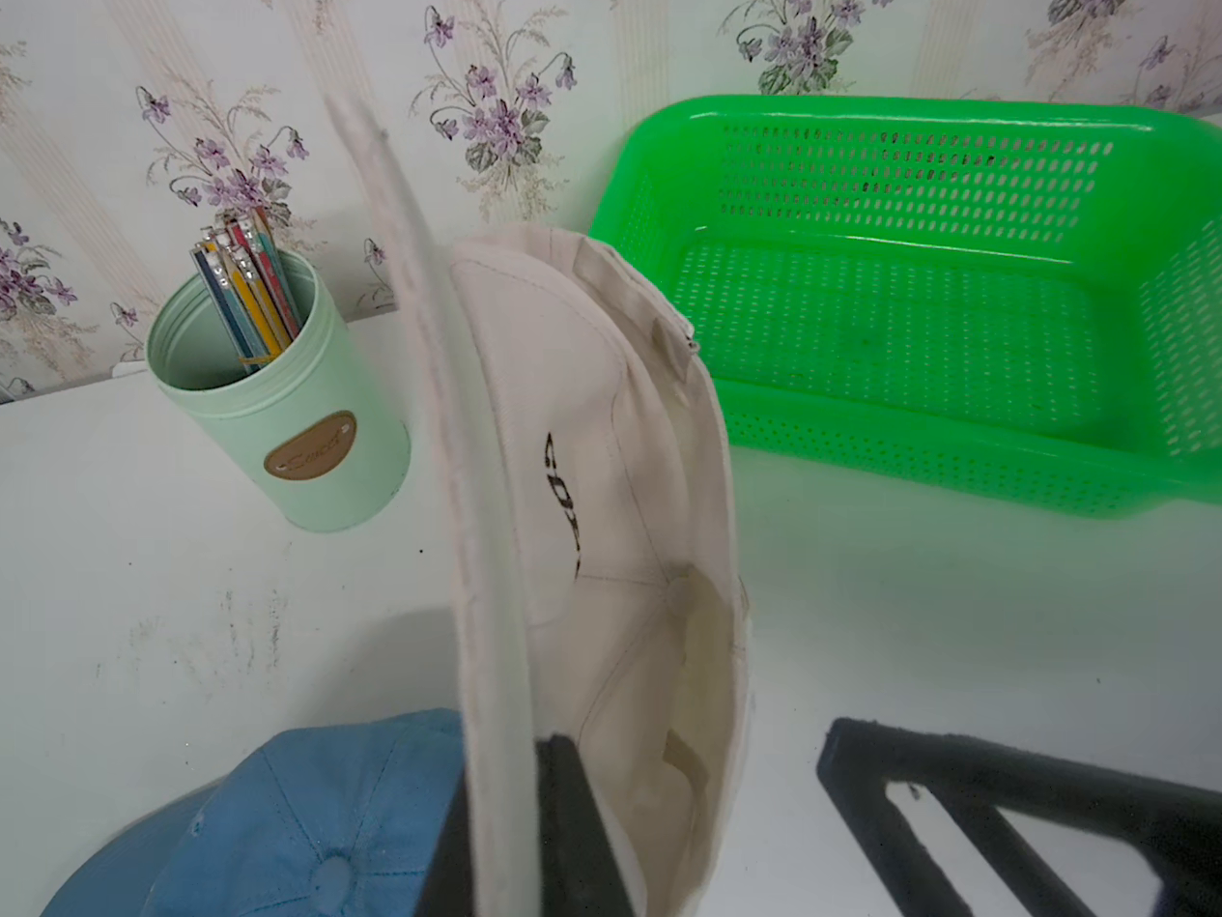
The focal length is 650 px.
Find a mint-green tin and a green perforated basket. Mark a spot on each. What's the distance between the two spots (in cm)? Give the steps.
Mint-green tin: at (304, 424), depth ≈ 37.4 cm
Green perforated basket: at (994, 300), depth ≈ 46.3 cm
Difference in the image plane ≈ 46.7 cm
Depth difference = 46.3 − 37.4 = 8.9 cm
Distance = √(difference in the image plane² + depth difference²) = √(46.7² + 8.9²) = 47.5 cm
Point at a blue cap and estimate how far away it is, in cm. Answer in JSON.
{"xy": [260, 883], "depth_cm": 24.3}
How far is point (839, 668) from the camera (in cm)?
35.3
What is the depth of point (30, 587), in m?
0.480
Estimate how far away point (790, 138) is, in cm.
48.8
